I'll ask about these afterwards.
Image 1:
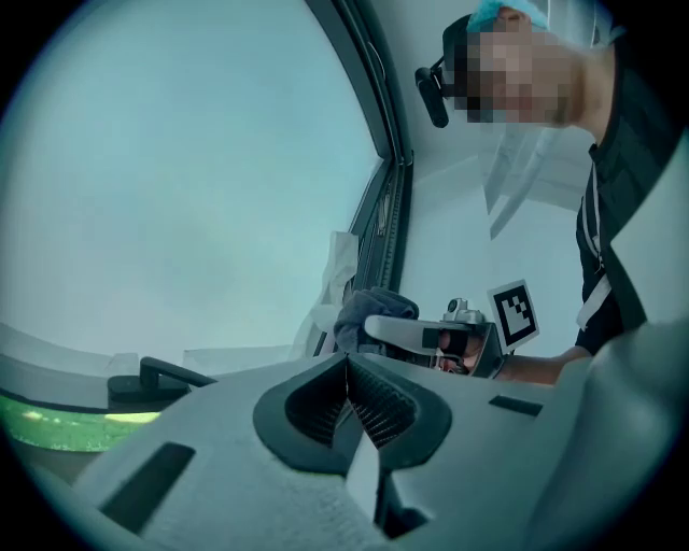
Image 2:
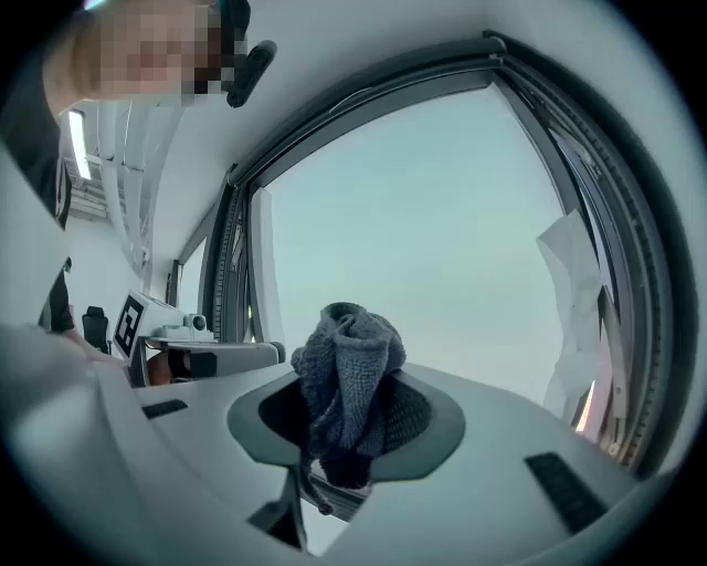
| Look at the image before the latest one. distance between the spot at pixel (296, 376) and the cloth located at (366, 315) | 11.0 cm |
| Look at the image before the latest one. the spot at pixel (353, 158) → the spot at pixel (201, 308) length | 51.6 cm |
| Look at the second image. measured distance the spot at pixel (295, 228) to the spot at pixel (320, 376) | 43.8 cm |
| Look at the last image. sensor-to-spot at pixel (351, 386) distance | 6.7 cm |
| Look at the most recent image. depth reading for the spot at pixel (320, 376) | 6.9 cm |
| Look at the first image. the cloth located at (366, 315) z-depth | 17.2 cm |
